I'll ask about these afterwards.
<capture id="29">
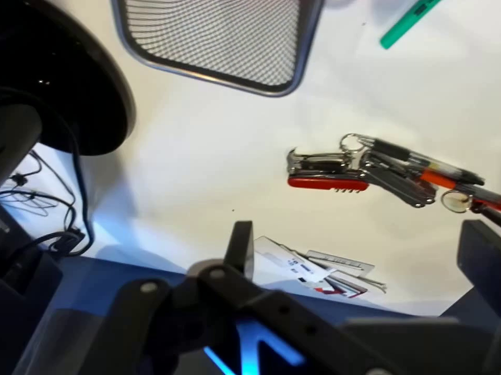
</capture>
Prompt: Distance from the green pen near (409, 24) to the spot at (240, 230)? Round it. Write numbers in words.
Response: twenty-one centimetres

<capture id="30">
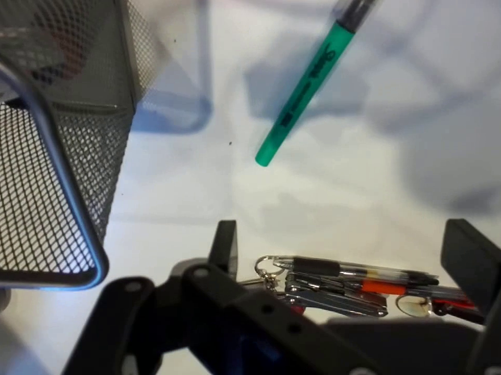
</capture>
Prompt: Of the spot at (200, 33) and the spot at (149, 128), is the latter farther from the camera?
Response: yes

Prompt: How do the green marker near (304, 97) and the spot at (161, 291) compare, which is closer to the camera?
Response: the spot at (161, 291)

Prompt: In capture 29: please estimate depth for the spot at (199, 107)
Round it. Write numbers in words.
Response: thirty-nine centimetres

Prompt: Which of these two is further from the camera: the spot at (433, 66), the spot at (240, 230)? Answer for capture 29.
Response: the spot at (433, 66)

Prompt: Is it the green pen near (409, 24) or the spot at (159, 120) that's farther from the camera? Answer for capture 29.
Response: the spot at (159, 120)

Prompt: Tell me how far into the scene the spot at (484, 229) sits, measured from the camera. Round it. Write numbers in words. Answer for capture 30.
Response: twenty-seven centimetres

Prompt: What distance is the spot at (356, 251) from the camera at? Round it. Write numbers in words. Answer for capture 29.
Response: fifty-five centimetres

